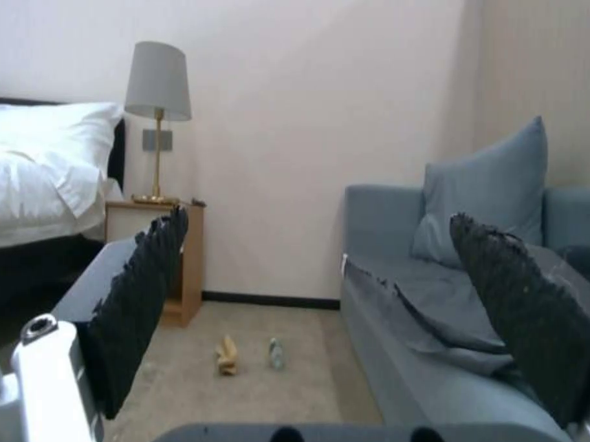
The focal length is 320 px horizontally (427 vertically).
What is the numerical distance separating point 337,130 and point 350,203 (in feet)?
1.207

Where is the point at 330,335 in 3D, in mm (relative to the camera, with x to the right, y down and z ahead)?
(176, 431, 1574)

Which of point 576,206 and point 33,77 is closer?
point 576,206

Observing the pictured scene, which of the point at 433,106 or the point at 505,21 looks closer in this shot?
the point at 505,21

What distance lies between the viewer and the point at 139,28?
1.838m

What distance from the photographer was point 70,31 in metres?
1.824

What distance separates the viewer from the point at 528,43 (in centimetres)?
145.8

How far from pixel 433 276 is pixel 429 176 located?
753 millimetres

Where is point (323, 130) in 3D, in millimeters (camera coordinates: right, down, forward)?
(172, -409, 1891)

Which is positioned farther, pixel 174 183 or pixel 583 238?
pixel 174 183

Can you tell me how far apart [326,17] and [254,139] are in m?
0.684

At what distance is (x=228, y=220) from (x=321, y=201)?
1.868 feet

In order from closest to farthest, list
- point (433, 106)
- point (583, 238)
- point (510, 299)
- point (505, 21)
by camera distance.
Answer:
point (510, 299) → point (583, 238) → point (505, 21) → point (433, 106)

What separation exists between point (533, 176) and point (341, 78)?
3.458 feet

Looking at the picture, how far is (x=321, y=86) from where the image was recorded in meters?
1.878

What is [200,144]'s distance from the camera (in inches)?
74.16

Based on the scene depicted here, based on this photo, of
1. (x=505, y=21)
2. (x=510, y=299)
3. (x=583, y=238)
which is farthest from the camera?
(x=505, y=21)

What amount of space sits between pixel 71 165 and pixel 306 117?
3.930 ft

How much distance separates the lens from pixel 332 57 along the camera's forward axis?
1868 mm

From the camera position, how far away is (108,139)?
1.714 metres

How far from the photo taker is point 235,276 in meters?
1.906

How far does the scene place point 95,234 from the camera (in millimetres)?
1462

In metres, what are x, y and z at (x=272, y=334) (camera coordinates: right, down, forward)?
(-0.113, 0.418, 1.540)
